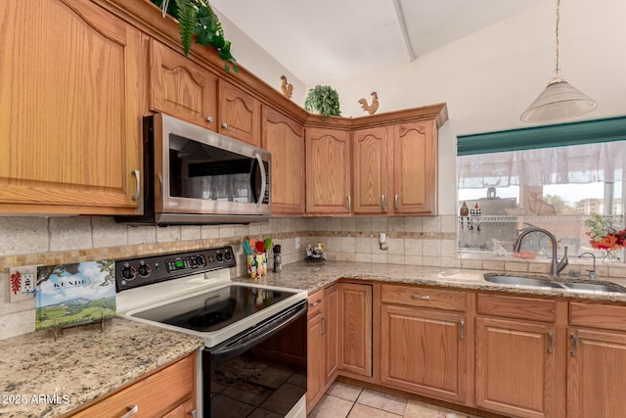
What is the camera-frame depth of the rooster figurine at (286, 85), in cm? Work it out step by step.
Opposite edges: (285, 75), (286, 98)
Real span across the line of sight ≈ 17.3 cm
Apparent span = sqrt((286 - 285)^2 + (98 - 75)^2) = 23 px
Focal length ≈ 300 px
Depth = focal length * real span / apparent span = 300 * 17.3 / 23 = 225.7 cm
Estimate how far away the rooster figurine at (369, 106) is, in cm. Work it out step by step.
Opposite edges: (360, 106), (378, 96)
Real span across the line of sight ≈ 17.6 cm
Apparent span = sqrt((378 - 360)^2 + (106 - 96)^2) = 21 px
Depth = focal length * real span / apparent span = 300 * 17.6 / 21 = 251.4 cm
